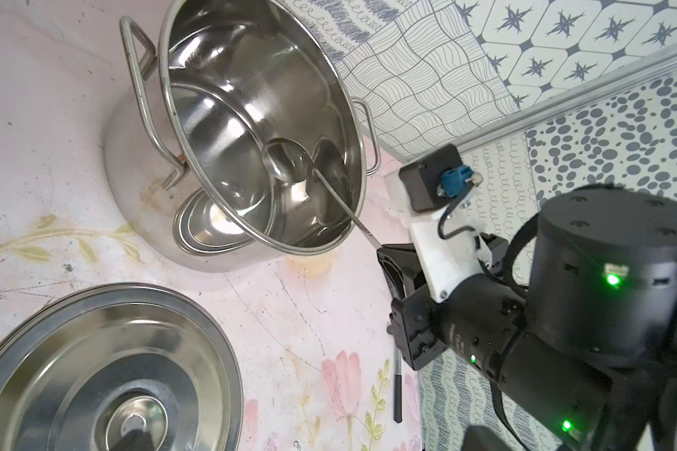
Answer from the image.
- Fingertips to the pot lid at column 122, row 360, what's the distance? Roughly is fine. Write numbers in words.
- Thirty-two centimetres.
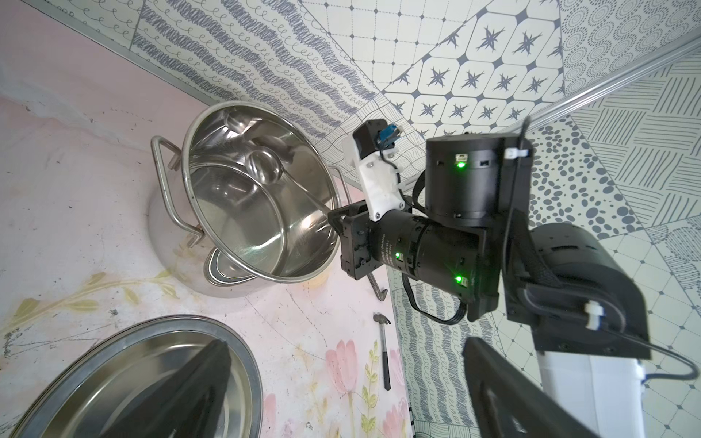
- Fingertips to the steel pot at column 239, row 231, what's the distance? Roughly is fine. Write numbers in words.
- Forty-three centimetres.
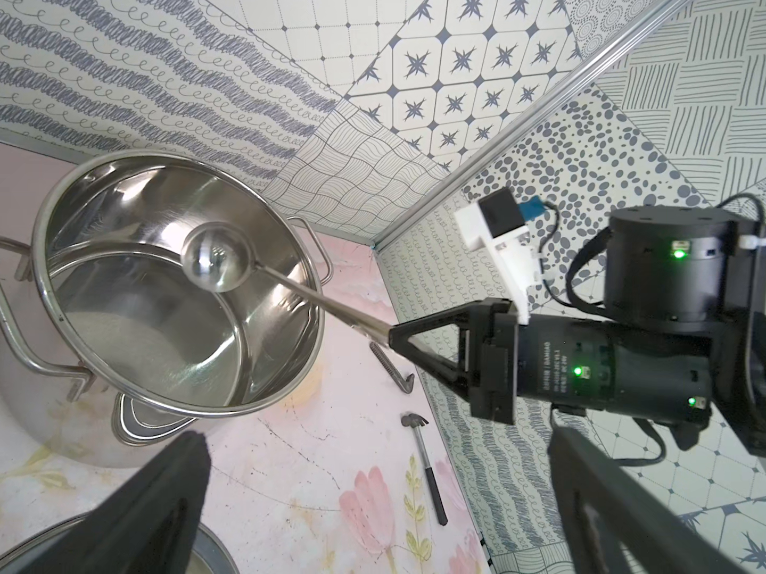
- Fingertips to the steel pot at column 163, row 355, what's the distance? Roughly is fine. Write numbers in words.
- Forty-three centimetres.
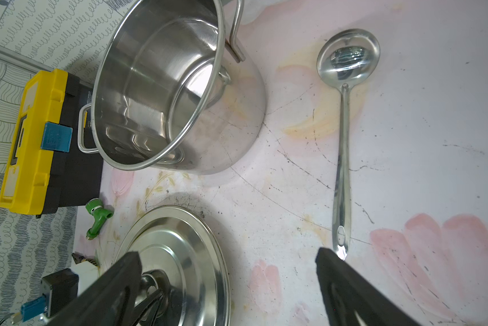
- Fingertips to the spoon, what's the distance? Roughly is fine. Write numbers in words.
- Twenty-eight centimetres.
